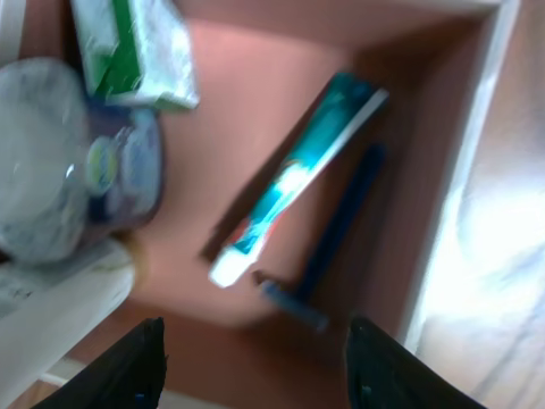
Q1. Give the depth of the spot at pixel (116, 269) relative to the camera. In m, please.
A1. About 0.198 m

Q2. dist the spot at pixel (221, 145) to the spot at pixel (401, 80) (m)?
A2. About 0.114 m

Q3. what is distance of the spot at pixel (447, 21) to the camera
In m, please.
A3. About 0.154 m

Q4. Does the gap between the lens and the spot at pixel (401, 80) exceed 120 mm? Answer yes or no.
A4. Yes

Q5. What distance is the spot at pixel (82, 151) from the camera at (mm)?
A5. About 138 mm

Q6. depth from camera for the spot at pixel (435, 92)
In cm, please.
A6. About 18.7 cm

